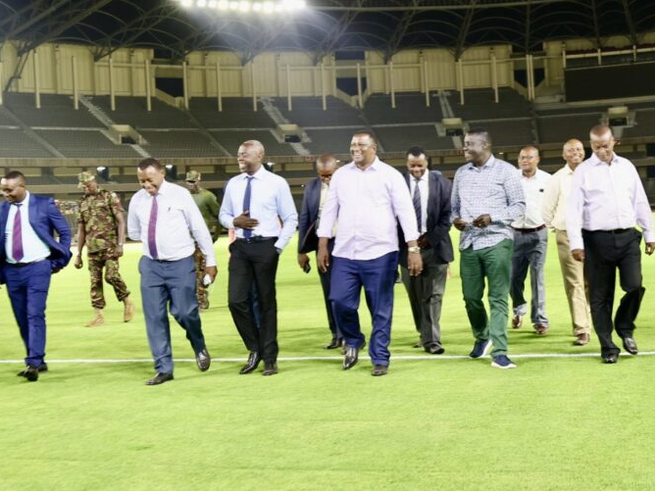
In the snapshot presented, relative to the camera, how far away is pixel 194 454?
5.21 m

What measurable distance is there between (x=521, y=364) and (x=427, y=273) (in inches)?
62.1

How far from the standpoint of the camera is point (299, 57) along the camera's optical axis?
229 ft

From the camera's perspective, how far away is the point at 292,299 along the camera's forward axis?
14.0 m

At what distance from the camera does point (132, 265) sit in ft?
79.5

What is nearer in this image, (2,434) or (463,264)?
(2,434)

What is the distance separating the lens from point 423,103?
70.2 m

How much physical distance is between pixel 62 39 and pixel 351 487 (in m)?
63.3

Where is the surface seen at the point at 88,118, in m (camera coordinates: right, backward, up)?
(-17.07, -61.86, 9.24)

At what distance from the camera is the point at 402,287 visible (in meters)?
14.6

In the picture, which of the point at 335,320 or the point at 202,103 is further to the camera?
the point at 202,103

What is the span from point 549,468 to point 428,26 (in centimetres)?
6616

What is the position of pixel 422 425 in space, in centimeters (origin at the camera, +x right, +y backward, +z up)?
(62, -551, -117)

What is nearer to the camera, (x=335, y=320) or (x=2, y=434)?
(x=2, y=434)

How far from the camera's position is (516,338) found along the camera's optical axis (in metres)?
8.88

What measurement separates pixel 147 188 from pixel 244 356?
2.05 metres

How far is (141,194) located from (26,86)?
5848 centimetres

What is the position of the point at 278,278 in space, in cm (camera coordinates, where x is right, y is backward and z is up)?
(-98, -1766, -68)

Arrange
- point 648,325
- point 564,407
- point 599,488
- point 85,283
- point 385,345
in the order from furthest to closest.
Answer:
1. point 85,283
2. point 648,325
3. point 385,345
4. point 564,407
5. point 599,488

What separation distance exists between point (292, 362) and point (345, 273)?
1.16 meters

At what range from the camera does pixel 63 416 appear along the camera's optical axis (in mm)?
6520

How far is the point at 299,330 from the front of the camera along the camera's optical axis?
10.6 m

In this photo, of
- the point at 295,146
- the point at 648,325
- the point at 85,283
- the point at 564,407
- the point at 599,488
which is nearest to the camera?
the point at 599,488
